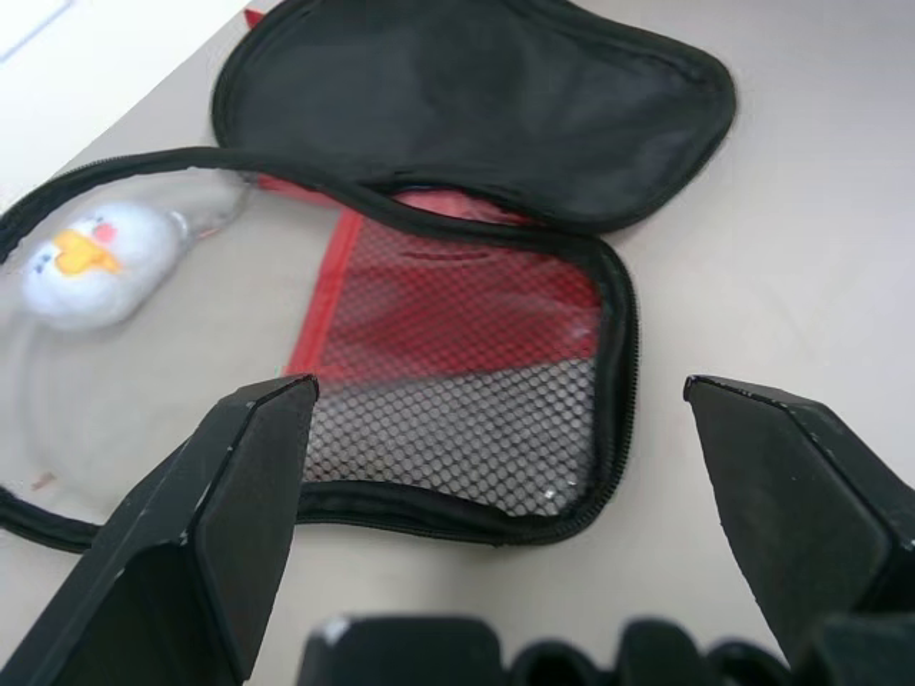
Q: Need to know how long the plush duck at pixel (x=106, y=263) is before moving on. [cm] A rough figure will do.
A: Approximately 7 centimeters.
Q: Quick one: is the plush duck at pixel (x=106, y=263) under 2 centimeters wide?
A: No
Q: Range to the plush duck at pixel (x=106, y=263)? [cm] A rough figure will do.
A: Roughly 25 centimeters from the viewpoint.
